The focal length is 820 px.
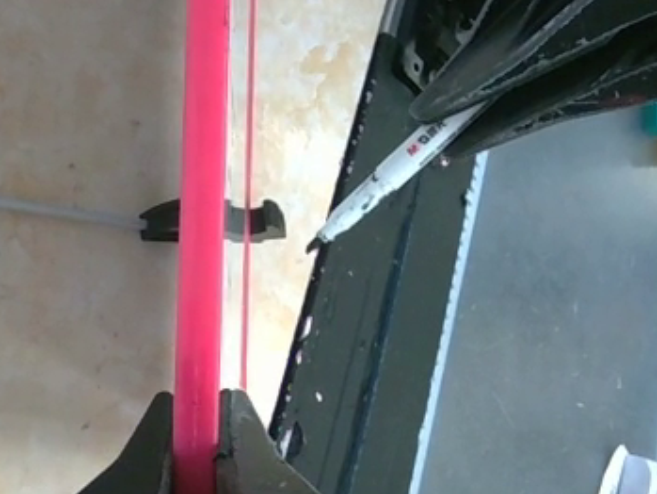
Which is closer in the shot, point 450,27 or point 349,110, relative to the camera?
point 349,110

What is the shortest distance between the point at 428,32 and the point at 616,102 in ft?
1.110

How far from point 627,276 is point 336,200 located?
15.57 inches

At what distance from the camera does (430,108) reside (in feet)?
0.885

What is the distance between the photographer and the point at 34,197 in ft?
1.111

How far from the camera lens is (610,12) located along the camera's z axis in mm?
233

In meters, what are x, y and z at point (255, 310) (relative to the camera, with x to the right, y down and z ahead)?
(-0.040, 0.034, 0.431)

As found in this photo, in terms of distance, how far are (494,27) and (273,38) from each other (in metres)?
0.219

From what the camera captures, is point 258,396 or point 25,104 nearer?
point 25,104

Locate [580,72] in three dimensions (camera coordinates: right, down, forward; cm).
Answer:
(7.1, -4.9, 25.1)

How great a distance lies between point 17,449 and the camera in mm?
317

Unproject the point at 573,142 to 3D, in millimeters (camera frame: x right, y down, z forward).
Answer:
(202, -86, 733)

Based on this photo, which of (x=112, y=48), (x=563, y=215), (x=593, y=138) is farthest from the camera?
(x=593, y=138)

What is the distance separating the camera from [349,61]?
0.519 meters

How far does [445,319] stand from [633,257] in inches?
12.40

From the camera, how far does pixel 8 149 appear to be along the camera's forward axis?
33.2 centimetres

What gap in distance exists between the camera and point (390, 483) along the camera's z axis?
19.42 inches

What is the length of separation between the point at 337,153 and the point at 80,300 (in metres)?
0.204

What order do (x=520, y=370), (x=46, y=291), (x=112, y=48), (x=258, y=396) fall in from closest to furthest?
1. (x=46, y=291)
2. (x=112, y=48)
3. (x=258, y=396)
4. (x=520, y=370)

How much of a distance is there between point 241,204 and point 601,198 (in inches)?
17.02

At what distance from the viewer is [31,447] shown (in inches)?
12.68

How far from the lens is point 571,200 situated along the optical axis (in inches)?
28.24

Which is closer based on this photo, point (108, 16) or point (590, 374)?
point (108, 16)
